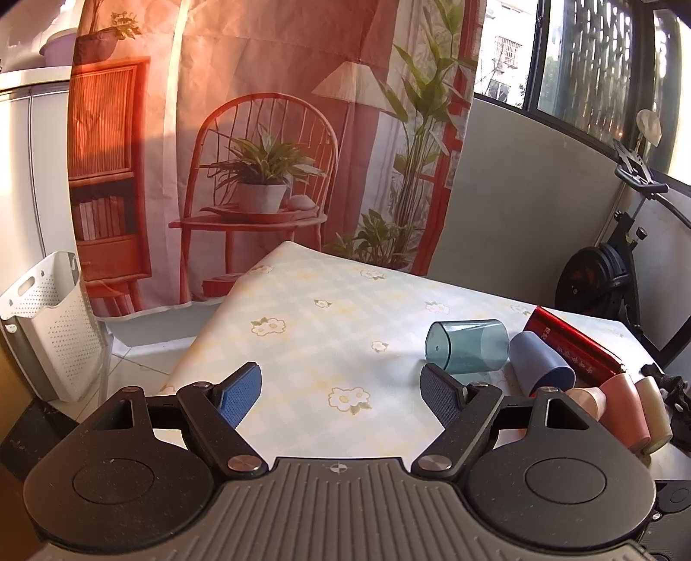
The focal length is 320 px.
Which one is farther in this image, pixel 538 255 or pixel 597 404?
pixel 538 255

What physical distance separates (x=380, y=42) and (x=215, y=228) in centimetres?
68.3

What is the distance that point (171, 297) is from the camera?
0.809 m

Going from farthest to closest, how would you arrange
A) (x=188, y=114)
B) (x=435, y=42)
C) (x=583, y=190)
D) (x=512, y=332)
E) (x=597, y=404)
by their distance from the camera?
(x=583, y=190)
(x=435, y=42)
(x=188, y=114)
(x=512, y=332)
(x=597, y=404)

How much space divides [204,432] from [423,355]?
35.1cm

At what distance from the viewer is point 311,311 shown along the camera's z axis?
0.434 m

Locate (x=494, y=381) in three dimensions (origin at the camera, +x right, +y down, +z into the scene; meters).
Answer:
(0.192, 0.113, 0.360)

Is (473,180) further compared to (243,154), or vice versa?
(473,180)

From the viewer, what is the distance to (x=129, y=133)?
1.764 feet

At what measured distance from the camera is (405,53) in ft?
2.392

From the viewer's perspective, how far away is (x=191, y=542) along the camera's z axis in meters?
0.035

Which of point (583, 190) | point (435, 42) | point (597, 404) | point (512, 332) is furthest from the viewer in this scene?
point (583, 190)

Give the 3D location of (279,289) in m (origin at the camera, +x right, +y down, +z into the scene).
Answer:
(-0.089, -0.002, 0.466)

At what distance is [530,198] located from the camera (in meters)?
1.286

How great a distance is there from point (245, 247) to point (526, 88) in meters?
1.450

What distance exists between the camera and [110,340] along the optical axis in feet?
2.690

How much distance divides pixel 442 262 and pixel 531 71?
109.2 centimetres

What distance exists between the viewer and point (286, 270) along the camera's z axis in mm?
522

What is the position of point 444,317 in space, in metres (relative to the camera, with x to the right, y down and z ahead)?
(0.159, 0.040, 0.474)

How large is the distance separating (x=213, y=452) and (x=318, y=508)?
1.14 inches

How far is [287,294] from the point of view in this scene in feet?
1.510

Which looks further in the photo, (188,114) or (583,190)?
(583,190)

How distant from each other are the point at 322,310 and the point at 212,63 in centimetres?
61.3
